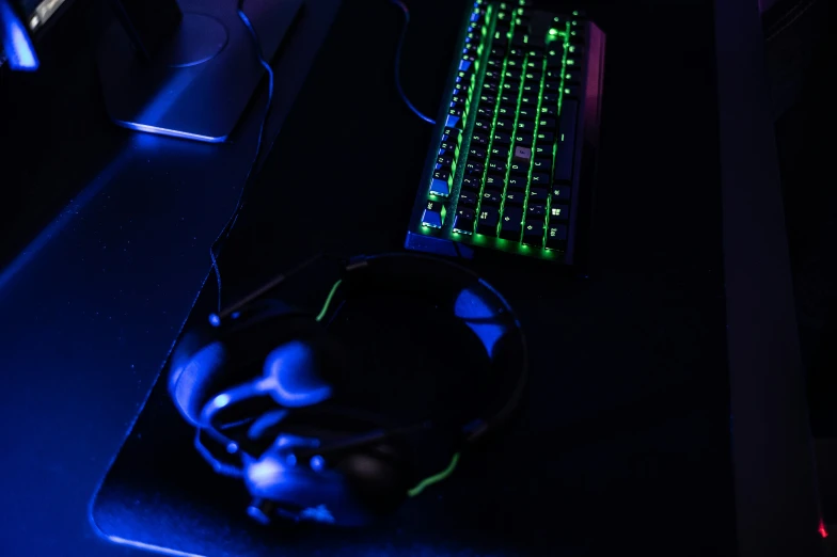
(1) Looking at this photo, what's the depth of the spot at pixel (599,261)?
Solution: 70.3 cm.
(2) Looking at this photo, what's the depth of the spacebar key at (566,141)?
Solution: 73.3 cm.
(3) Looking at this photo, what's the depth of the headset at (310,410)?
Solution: 53.6 cm.
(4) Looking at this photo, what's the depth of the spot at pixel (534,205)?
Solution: 69.3 cm.
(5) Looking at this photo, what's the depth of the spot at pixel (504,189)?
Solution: 70.0 cm.
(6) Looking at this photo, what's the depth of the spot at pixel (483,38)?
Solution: 80.6 cm.
